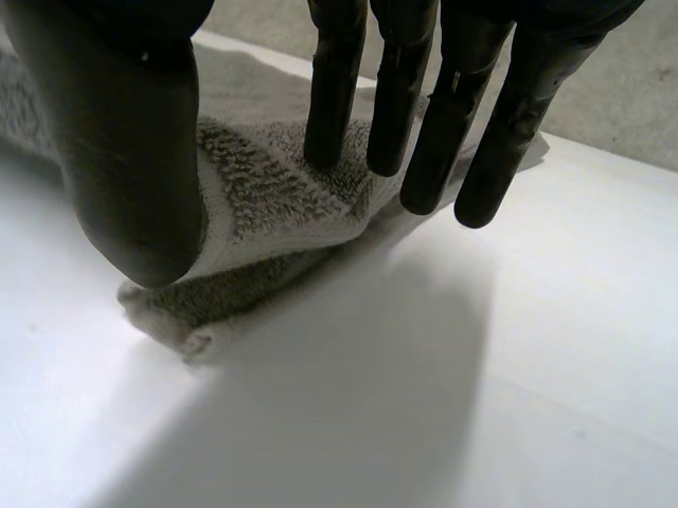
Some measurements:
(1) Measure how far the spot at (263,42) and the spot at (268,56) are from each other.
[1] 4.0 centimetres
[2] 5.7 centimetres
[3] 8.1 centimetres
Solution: 2
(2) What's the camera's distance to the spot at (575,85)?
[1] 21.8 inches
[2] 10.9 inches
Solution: 1
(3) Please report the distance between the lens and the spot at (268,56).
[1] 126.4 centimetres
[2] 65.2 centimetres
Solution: 2
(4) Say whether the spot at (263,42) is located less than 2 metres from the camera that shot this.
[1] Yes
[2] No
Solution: 1
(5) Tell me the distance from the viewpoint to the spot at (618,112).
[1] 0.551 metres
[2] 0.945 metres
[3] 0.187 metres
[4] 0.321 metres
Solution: 1
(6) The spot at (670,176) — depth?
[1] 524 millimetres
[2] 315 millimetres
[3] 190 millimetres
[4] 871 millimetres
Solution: 1
